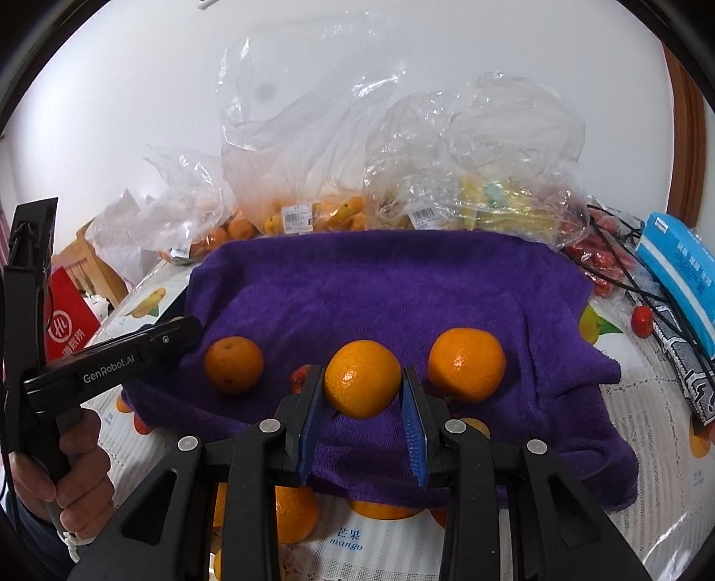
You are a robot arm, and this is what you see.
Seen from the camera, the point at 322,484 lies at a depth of 4.6 in.
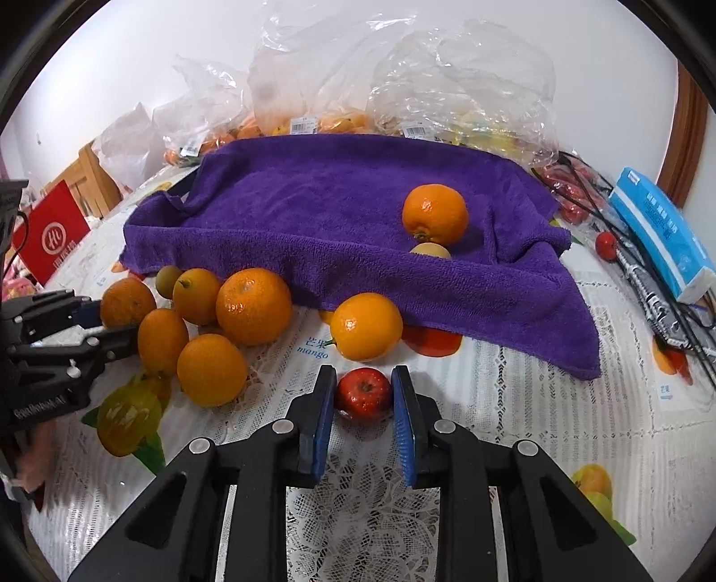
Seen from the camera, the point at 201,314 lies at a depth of 5.0 in.
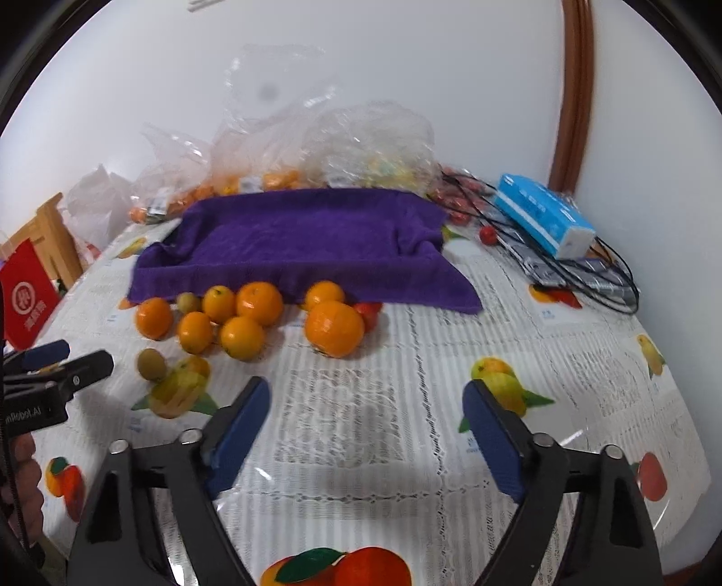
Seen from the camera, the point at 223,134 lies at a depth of 10.9 in.
